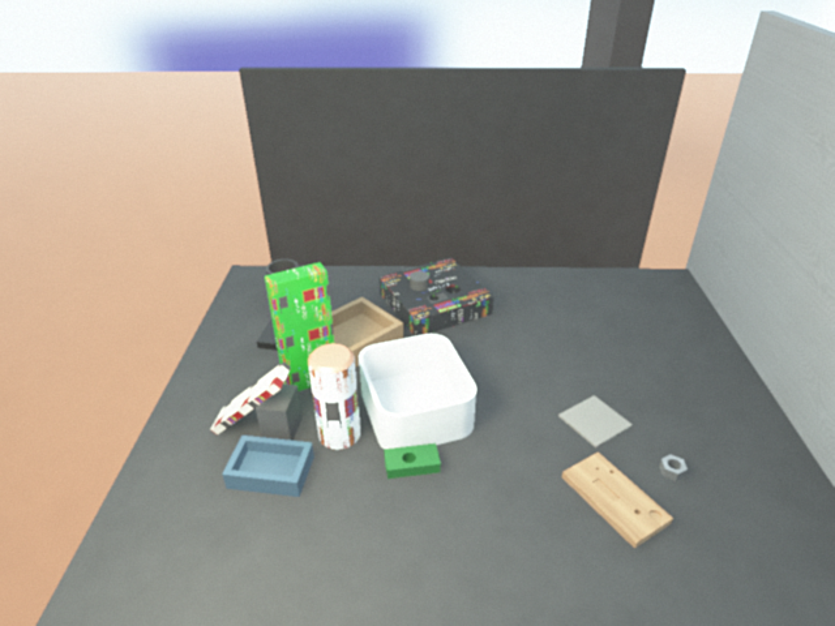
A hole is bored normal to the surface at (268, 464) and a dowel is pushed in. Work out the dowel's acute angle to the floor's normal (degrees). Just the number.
0
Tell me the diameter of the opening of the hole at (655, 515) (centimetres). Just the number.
1.5
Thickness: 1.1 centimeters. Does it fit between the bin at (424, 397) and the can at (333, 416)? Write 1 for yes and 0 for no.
1
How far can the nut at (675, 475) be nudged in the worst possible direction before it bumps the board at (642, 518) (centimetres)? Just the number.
4.6
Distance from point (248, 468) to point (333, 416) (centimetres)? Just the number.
12.1
